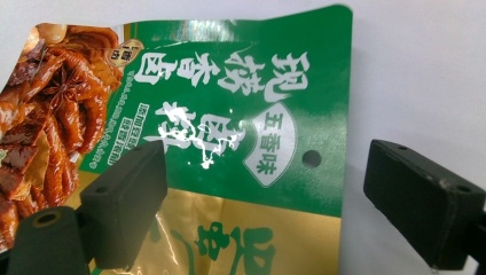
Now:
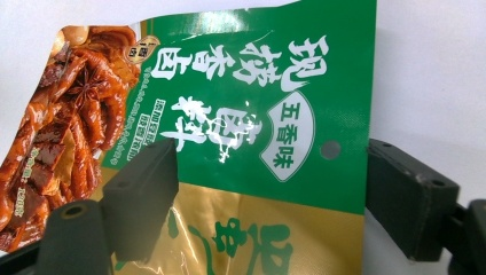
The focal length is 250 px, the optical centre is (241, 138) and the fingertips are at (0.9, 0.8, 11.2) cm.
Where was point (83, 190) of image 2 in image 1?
[57, 195]
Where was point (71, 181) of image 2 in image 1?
[44, 185]
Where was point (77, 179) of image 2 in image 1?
[51, 183]
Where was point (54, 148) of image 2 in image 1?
[25, 150]
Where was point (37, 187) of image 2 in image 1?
[3, 191]
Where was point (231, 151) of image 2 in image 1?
[214, 157]
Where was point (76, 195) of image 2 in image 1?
[49, 200]
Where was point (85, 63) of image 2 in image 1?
[62, 63]
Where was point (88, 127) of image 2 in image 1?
[65, 129]
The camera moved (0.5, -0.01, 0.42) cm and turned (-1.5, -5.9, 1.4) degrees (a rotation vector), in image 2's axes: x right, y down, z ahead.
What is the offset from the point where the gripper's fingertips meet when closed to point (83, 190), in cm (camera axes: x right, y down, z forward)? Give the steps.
In image 1: (57, 195)
Lens distortion: small
With the camera's turn undone = (57, 195) rotated by (1.5, 5.9, -1.4) degrees = (96, 189)
Parallax in x = 96 − 83 = 13 px
Pixels from centre = 96 − 241 = -145 px
Depth = (focal length × move right − pixels from centre × move ahead) / parallax = (250 × 0.5 − (-145) × 0.42) / 13 = (125 − (-60.9)) / 13 = 185.9 / 13 = 14.3 cm
Right of the camera ≈ -9.2 cm
Down from the camera ≈ 3.0 cm
Offset = (right, down, depth) − fingertips = (-9.2, 3.0, 14.3) − (0.9, 0.8, 11.2) = (-10.1, 2.2, 3.1) cm
Between the fingers? no
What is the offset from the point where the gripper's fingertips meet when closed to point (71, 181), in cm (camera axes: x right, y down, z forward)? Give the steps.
In image 1: (44, 185)
Lens distortion: small
With the camera's turn undone = (44, 185) rotated by (1.5, 5.9, -1.4) degrees = (84, 179)
Parallax in x = 84 − 71 = 13 px
Pixels from centre = 84 − 241 = -157 px
Depth = (focal length × move right − pixels from centre × move ahead) / parallax = (250 × 0.5 − (-157) × 0.42) / 13 = (125 − (-65.94)) / 13 = 190.94 / 13 = 14.7 cm
Right of the camera = (x − centre x) × depth / focal length = (71 − 241) × 14.7 / 250 = -10.0 cm
Down from the camera = (y − centre y) × depth / focal length = (181 − 138) × 14.7 / 250 = 2.5 cm
Offset = (right, down, depth) − fingertips = (-10.0, 2.5, 14.7) − (0.9, 0.8, 11.2) = (-10.9, 1.7, 3.5) cm
Between the fingers? no
